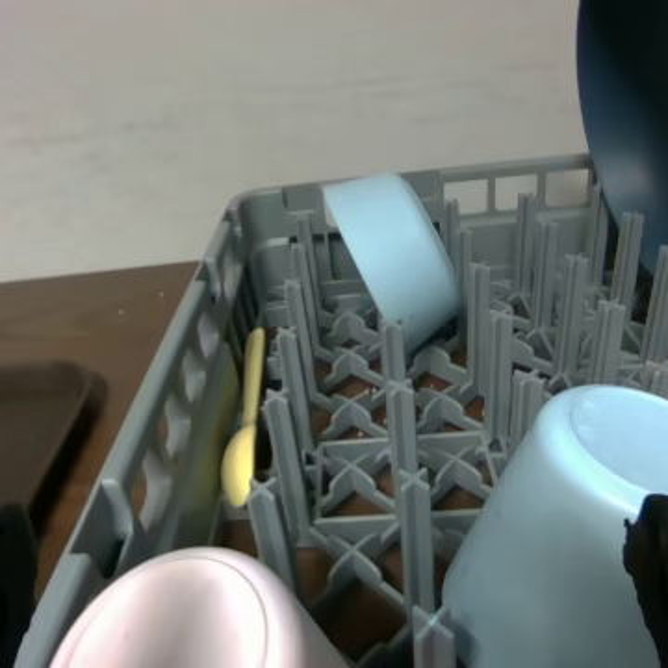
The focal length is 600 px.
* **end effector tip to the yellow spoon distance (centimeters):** 22.2
